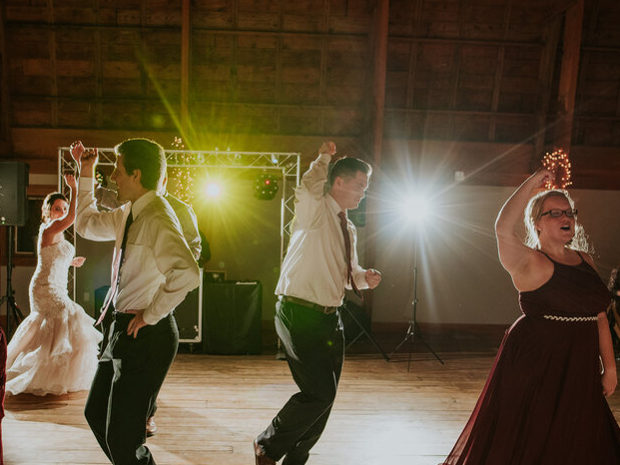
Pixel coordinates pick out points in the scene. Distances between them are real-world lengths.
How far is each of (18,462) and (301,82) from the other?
23.9 feet

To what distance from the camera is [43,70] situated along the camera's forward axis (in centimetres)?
870

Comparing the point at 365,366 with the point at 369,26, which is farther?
the point at 369,26

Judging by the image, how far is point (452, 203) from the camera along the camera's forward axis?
9.82m

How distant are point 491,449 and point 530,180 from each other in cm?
119

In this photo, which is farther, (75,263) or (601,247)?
(601,247)

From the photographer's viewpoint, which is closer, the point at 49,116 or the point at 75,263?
the point at 75,263

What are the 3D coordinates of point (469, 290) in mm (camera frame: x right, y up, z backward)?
(2592, -968, -9763)

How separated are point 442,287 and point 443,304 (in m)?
0.28

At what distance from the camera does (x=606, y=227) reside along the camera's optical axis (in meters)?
10.1

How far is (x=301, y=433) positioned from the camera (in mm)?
3081

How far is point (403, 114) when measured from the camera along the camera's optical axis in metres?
9.58

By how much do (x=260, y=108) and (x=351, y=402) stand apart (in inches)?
221

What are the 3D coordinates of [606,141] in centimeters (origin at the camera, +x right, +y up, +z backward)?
(484, 149, -1010)

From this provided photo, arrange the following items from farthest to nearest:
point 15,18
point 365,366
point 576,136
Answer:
point 576,136 > point 15,18 > point 365,366

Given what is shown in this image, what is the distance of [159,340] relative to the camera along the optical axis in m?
2.31

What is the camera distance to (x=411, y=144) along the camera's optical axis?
9679 millimetres

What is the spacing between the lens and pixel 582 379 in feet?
8.65

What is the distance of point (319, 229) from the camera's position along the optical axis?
316 cm

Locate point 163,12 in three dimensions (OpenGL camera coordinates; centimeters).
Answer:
(-224, 334, -874)

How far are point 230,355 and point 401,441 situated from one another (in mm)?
3259

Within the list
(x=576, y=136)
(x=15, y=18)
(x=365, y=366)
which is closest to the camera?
(x=365, y=366)

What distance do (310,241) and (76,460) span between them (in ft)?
6.48
